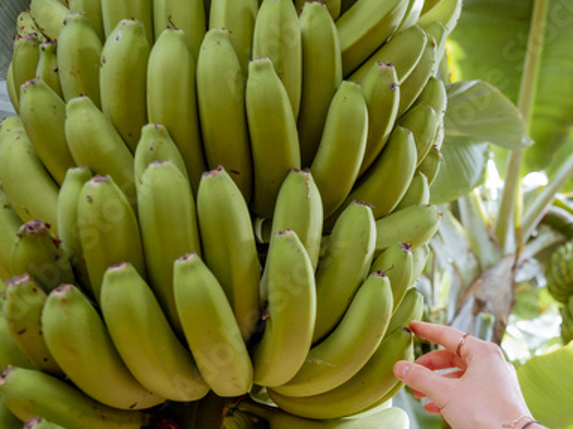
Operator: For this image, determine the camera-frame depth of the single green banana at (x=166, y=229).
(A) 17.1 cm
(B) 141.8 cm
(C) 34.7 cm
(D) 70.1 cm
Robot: D
